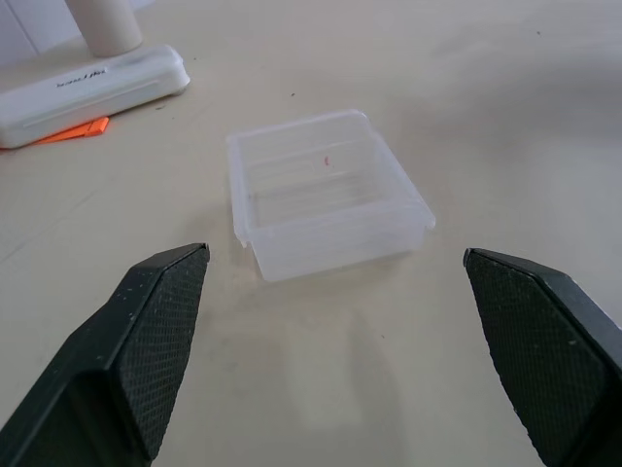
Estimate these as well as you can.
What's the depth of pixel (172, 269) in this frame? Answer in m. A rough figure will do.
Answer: 0.08 m, roughly.
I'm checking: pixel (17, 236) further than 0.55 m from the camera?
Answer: No
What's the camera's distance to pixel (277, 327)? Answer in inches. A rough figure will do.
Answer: Looks like 8 in.
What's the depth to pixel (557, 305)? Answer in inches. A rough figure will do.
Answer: 3 in from the camera.
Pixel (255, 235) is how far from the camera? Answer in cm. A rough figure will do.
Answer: Its depth is about 20 cm.
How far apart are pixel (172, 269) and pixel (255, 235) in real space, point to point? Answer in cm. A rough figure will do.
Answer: I'd say 12 cm.
